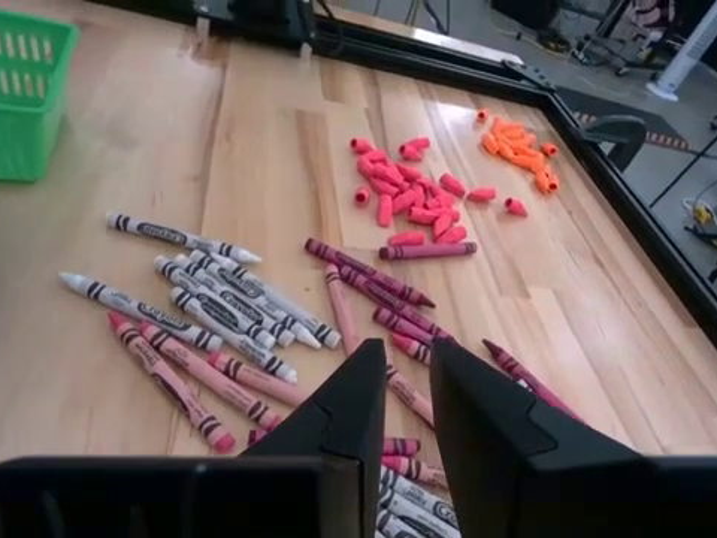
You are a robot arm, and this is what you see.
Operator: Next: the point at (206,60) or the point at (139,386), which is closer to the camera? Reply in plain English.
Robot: In the depth comparison of the point at (206,60) and the point at (139,386), the closer one is the point at (139,386).
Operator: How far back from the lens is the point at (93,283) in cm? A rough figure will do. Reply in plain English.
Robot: The point at (93,283) is at a depth of 25 centimeters.
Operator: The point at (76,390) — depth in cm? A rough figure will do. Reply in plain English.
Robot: The distance between the lens and the point at (76,390) is 21 centimeters.
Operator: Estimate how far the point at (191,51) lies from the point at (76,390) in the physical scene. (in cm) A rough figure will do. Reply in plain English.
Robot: The point at (76,390) and the point at (191,51) sit about 37 centimeters from each other.
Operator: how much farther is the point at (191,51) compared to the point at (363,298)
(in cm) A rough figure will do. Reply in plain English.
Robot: In this image, the point at (191,51) is behind the point at (363,298) by roughly 17 centimeters.
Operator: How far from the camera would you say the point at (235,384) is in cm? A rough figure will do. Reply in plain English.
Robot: Measured from the camera, the point at (235,384) is 23 centimeters away.
